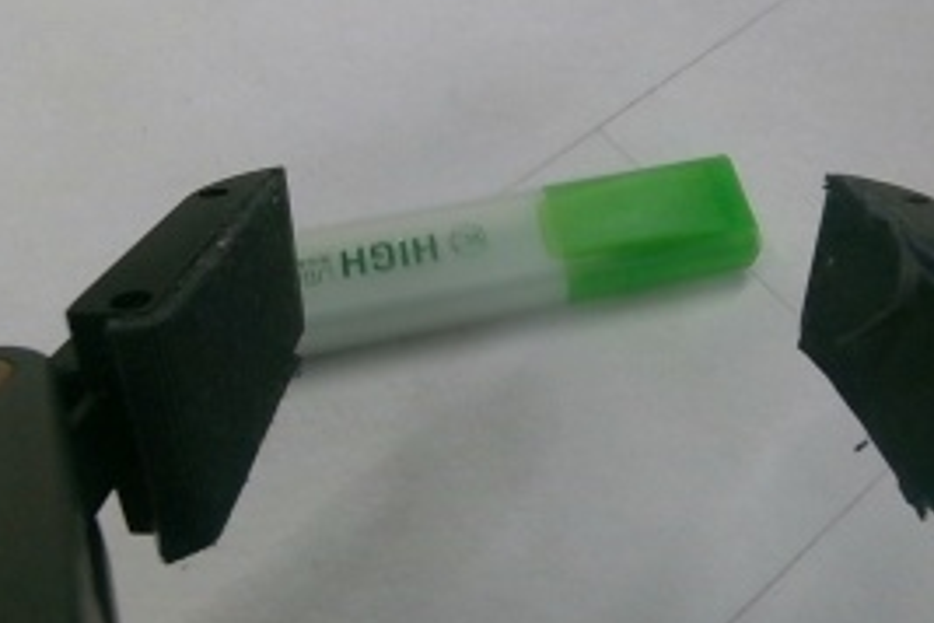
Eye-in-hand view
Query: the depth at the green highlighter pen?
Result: I'd estimate 150 millimetres.
